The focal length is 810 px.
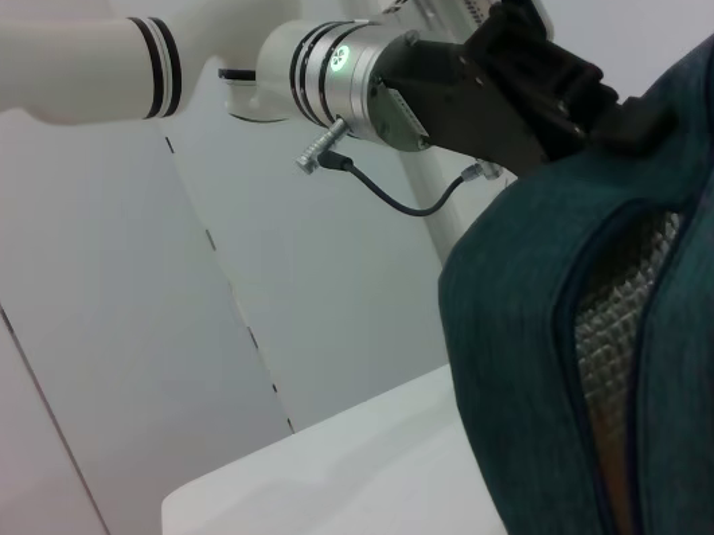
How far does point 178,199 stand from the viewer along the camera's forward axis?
144.4cm

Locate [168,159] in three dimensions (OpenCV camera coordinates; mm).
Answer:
(-329, -189, 1426)

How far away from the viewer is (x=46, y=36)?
1.457 feet

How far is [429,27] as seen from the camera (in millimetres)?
421

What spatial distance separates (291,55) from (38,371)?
3.706 feet

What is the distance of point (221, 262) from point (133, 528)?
1.608 ft

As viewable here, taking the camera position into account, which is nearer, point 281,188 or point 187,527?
point 187,527

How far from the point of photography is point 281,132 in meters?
1.404

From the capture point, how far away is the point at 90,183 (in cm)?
142.4

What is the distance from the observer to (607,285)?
23.8 cm

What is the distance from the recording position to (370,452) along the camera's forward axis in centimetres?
63.6

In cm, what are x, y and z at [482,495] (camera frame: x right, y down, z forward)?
(7.7, 14.1, 50.3)

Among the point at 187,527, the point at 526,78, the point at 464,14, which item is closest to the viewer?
the point at 526,78

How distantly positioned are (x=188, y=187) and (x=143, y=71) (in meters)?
0.973

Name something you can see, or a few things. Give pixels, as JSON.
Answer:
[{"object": "bag", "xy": [537, 297]}]

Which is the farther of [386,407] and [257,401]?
[257,401]

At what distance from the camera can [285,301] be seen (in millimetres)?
1477

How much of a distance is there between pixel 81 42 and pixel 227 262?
1.018 m
